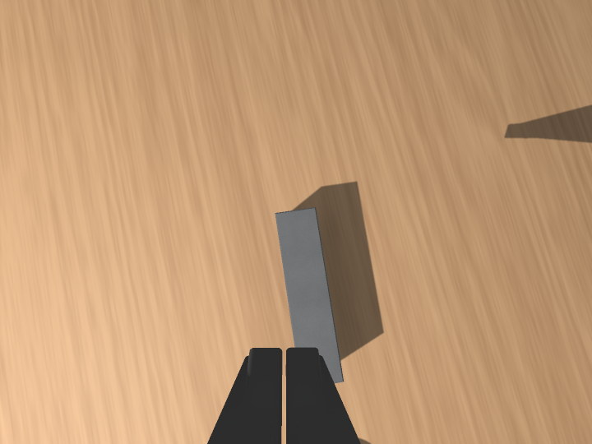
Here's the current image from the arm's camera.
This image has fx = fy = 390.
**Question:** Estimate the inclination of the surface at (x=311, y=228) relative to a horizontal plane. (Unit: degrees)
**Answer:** 0

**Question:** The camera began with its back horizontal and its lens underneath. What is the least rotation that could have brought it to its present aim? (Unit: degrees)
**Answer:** 8

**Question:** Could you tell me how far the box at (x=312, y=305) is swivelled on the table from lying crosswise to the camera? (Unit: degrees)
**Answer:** 81

